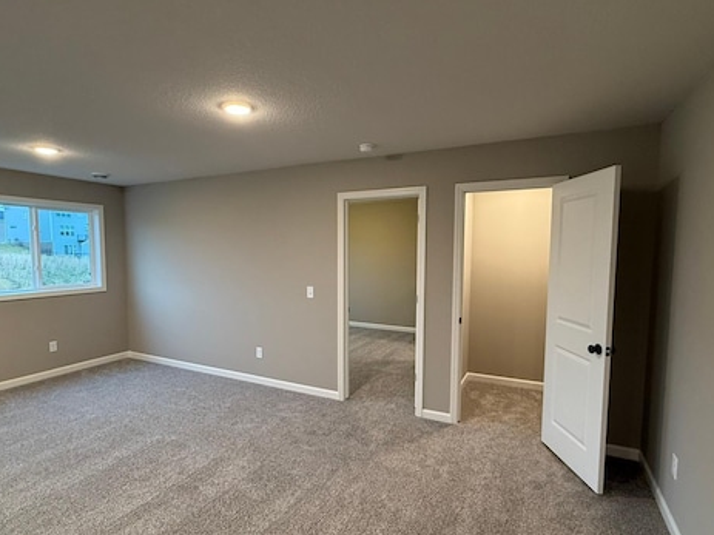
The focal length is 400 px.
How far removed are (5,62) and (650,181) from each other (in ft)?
12.9

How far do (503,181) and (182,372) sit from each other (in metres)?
4.32

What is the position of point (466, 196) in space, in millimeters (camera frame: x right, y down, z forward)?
(954, -616, 3586)

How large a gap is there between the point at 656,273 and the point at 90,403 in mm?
5101

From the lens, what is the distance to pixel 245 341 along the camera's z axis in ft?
15.4

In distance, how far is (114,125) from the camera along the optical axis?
2812mm

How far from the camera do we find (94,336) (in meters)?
5.21

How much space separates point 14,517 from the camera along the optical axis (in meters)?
2.20

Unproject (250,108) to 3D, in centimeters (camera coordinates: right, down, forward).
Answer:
(-67, -99, 251)

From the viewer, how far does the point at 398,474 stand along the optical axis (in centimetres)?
275

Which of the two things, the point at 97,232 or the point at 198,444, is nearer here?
the point at 198,444

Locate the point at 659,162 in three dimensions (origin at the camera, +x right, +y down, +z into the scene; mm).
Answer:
(2109, -727, 2919)

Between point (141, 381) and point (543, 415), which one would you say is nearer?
point (543, 415)

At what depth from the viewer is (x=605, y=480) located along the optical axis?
274 cm

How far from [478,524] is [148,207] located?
17.0ft

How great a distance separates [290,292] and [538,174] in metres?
2.66

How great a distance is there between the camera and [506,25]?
1630mm

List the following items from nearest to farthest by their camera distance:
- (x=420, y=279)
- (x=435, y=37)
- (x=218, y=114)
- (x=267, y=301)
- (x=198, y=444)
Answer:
(x=435, y=37) < (x=218, y=114) < (x=198, y=444) < (x=420, y=279) < (x=267, y=301)

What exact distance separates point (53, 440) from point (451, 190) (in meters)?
3.95

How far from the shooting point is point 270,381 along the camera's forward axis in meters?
4.56

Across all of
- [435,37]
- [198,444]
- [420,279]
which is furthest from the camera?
[420,279]

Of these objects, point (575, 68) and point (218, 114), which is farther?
point (218, 114)

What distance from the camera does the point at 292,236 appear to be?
4346mm
